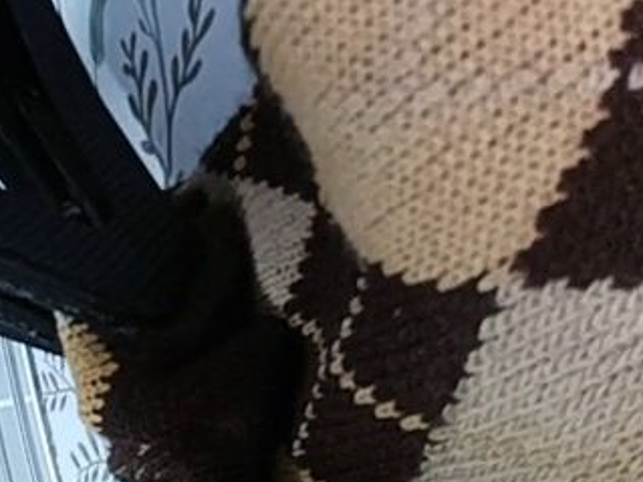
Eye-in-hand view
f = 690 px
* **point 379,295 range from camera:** 7.4 centimeters
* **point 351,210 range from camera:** 7.4 centimeters
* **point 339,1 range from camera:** 6.5 centimeters
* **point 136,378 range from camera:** 8.9 centimeters
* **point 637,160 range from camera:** 5.4 centimeters
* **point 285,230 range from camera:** 8.9 centimeters
